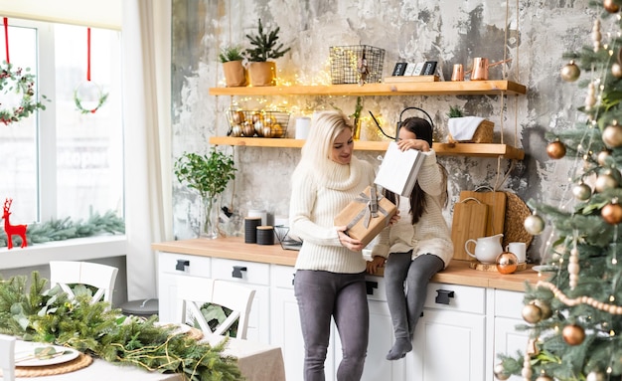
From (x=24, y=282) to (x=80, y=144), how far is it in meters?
2.56

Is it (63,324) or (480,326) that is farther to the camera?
(480,326)

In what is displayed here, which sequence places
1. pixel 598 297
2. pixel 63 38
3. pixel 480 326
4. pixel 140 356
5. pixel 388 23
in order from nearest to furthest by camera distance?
pixel 598 297, pixel 140 356, pixel 480 326, pixel 388 23, pixel 63 38

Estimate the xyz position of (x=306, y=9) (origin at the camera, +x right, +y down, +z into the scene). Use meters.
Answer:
(-0.03, -1.03, 4.78)

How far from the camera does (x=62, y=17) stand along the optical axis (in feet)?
17.2

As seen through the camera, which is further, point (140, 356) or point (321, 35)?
point (321, 35)

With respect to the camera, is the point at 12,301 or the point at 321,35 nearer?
the point at 12,301

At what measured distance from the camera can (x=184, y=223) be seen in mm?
5387

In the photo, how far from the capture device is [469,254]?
3.84 meters

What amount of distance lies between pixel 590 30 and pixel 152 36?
109 inches

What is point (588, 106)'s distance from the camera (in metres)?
1.91

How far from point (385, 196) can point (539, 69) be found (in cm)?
97

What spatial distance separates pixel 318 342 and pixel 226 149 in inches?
73.0

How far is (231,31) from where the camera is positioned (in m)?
5.12

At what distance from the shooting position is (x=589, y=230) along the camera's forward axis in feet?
6.09

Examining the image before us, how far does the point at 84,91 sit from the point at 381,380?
282 centimetres

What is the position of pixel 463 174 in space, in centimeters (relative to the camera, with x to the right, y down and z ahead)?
(77, -8, 425)

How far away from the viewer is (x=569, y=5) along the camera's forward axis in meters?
3.92

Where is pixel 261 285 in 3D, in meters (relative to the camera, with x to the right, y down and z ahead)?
(-0.25, 0.49, 4.30)

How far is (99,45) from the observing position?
218 inches

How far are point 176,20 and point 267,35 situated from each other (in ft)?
2.49

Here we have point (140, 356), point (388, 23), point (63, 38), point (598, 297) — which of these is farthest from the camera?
point (63, 38)

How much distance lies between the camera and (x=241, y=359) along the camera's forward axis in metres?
2.65
